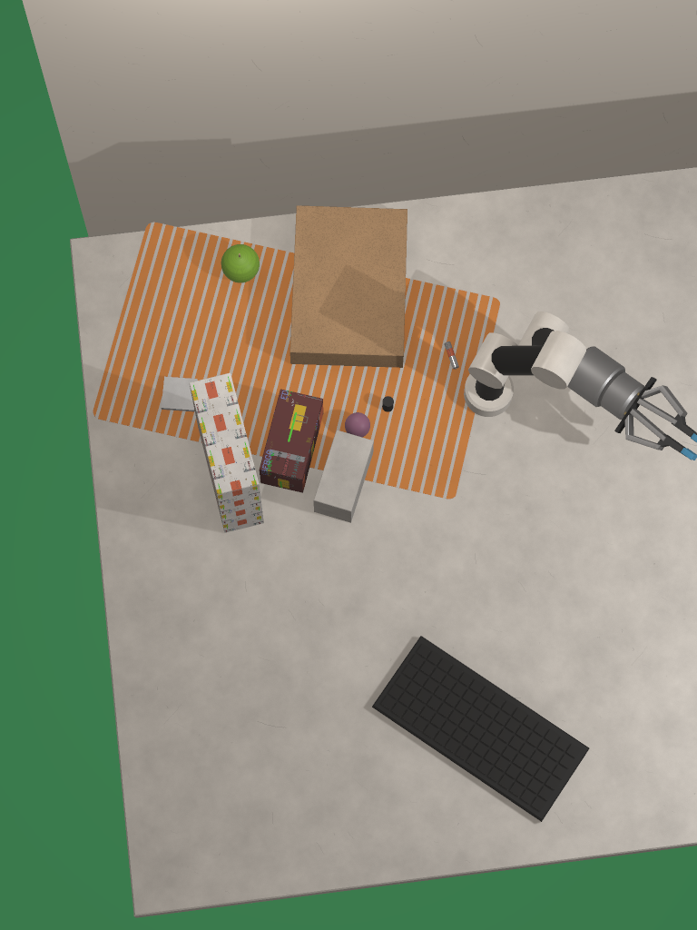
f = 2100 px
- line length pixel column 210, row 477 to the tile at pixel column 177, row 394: 14 cm
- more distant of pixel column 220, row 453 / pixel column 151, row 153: Pixel column 151, row 153
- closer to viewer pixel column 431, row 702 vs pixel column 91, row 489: Pixel column 431, row 702
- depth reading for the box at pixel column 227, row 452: 304 cm
